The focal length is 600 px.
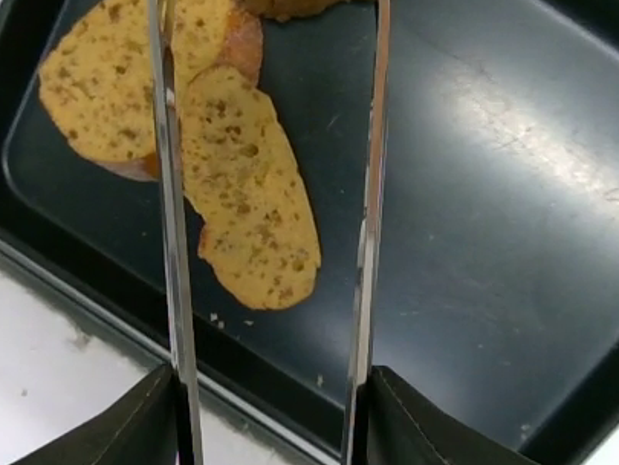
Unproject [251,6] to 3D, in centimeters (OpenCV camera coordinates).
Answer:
(-2.5, -9.4, 25.8)

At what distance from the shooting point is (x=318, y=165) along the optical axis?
0.291m

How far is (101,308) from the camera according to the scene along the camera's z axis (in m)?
0.316

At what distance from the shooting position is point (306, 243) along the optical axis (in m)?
0.283

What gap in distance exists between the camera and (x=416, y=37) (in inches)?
10.81

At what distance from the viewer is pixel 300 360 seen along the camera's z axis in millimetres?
309

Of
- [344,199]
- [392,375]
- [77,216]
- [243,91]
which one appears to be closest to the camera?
[392,375]

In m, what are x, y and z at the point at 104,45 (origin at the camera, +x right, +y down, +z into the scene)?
(-0.092, -0.084, 0.273)

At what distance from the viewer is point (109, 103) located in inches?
10.95

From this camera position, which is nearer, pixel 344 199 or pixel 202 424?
pixel 344 199

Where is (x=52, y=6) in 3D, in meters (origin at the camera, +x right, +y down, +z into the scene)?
(-0.124, -0.108, 0.292)

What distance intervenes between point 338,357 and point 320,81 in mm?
135

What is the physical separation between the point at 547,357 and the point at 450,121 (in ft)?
0.398

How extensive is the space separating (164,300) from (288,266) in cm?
7.8

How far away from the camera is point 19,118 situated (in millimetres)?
308

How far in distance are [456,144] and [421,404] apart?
0.618 ft

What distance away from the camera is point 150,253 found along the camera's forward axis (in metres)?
0.311

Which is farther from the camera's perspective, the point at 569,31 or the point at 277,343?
the point at 277,343

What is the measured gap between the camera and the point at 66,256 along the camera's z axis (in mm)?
307

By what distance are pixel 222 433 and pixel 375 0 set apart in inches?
8.97

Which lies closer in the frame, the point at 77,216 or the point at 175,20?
the point at 175,20

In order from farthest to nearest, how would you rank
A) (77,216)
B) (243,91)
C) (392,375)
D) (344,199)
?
(77,216)
(344,199)
(243,91)
(392,375)

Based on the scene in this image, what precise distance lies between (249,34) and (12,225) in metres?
0.155
